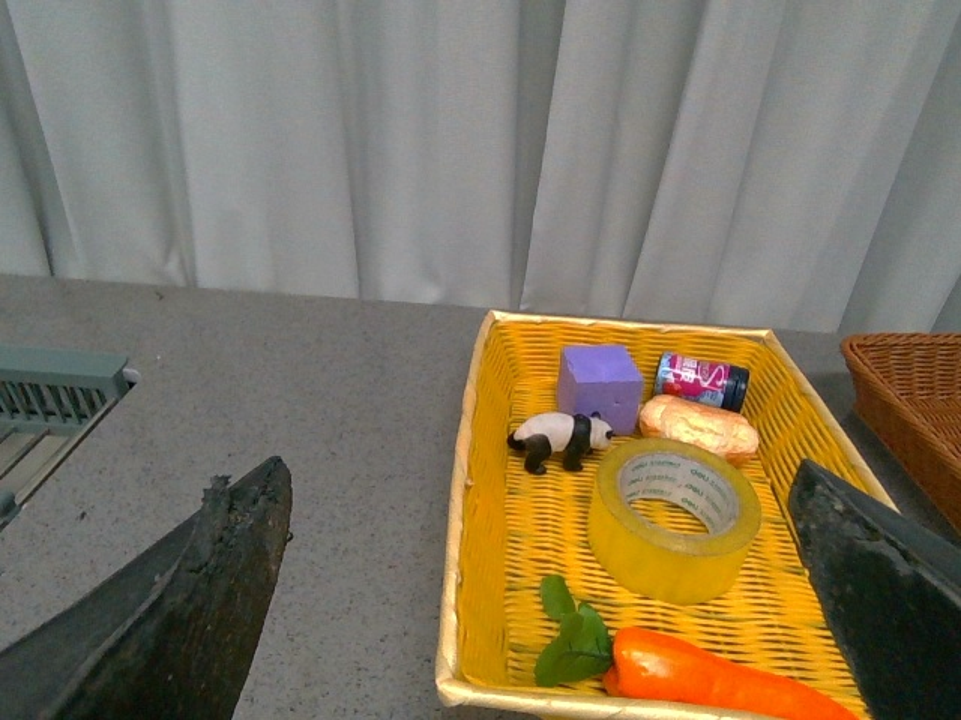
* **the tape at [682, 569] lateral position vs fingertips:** Right: 11.6 cm.
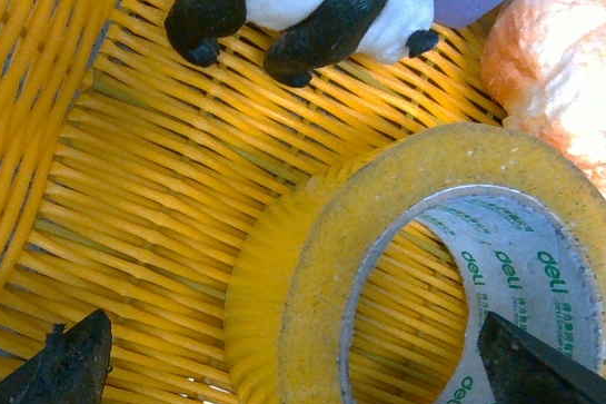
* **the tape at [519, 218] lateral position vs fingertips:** Right: 6.3 cm.
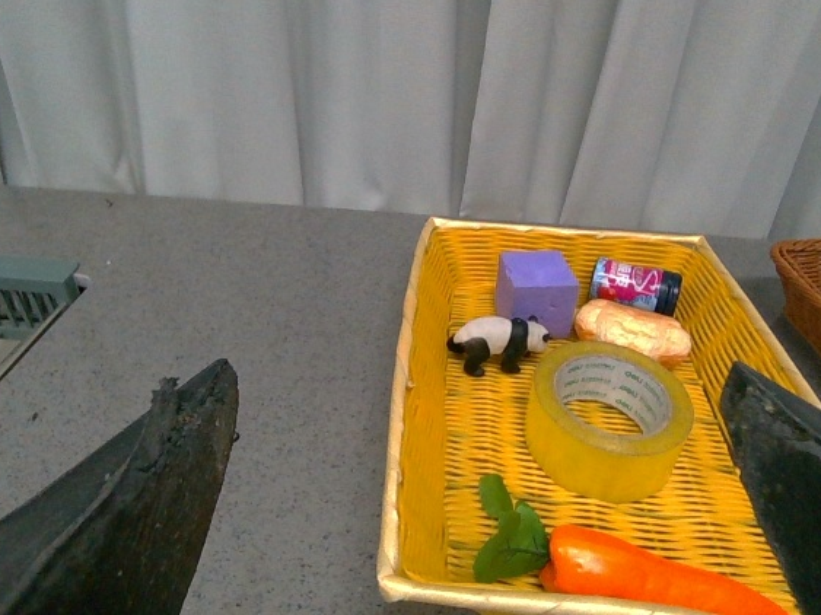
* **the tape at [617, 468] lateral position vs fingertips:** Right: 11.6 cm.
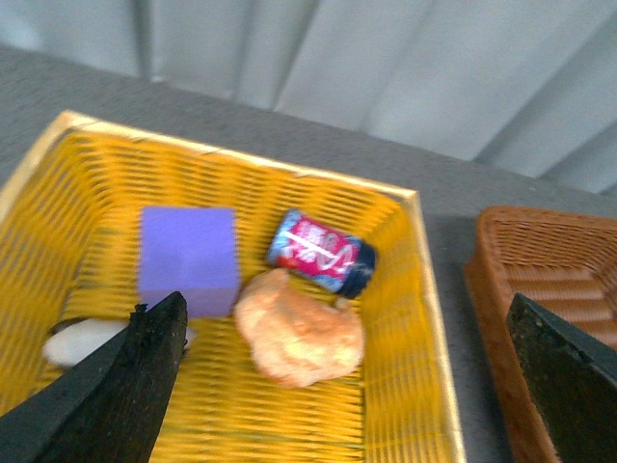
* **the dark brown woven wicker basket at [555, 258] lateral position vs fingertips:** Right: 26.0 cm.
